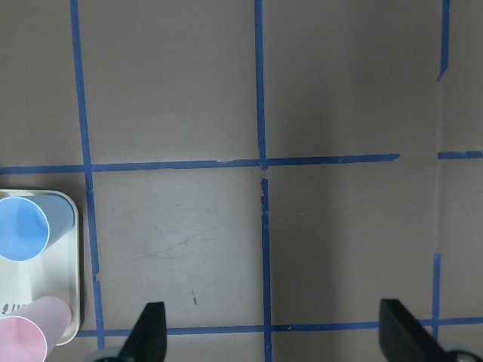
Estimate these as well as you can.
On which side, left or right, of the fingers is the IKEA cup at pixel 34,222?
Left, I think.
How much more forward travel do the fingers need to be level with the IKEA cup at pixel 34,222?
30.8 cm ahead.
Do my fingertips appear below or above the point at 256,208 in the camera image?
In the camera image, the fingertips are below the point at 256,208.
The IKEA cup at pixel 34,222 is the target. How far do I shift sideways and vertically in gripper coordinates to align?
You'd move 29.5 cm left and 2.9 cm down.
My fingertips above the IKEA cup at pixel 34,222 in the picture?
No.
